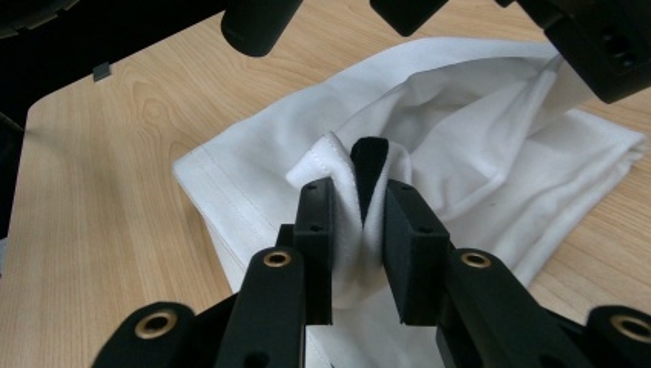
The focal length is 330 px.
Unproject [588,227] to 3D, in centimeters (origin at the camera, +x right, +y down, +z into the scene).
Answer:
(10.7, 1.7, 13.4)

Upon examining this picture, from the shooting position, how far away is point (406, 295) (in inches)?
3.00

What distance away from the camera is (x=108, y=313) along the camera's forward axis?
166 mm

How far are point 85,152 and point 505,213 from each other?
318mm

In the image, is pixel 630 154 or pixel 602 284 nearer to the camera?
pixel 602 284

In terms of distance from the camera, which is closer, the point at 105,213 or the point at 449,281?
the point at 449,281

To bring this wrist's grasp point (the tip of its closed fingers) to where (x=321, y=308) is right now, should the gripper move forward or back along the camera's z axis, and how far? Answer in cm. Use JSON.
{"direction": "back", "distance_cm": 3.6}

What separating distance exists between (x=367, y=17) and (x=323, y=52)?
0.231 feet

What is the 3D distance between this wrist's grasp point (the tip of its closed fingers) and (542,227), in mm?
87

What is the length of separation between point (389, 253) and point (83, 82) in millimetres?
462

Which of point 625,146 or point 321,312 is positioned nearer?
point 321,312

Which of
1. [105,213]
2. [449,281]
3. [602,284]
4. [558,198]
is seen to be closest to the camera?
[449,281]

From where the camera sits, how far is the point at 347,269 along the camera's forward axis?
0.095 m

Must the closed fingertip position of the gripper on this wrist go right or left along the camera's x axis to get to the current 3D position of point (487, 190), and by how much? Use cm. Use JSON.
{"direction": "right", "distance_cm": 6.2}

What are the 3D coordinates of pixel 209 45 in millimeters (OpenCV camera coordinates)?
(-131, -160, 379)

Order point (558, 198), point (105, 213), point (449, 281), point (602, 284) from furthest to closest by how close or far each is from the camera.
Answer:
point (105, 213) > point (558, 198) > point (602, 284) > point (449, 281)

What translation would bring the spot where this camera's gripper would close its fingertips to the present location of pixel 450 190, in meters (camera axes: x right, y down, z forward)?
(0.046, -0.006, 0.032)

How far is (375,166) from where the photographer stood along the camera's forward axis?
0.109m

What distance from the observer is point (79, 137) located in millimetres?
305

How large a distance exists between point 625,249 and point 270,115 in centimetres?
18.2

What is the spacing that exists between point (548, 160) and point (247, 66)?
0.857ft

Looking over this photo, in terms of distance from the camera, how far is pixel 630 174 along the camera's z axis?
146 millimetres

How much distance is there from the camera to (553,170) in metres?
0.155

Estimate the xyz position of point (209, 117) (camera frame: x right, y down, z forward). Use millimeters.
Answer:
(-93, -55, 271)

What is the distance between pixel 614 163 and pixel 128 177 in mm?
290

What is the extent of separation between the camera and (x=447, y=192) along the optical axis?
0.471 ft

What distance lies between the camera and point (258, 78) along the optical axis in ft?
0.967
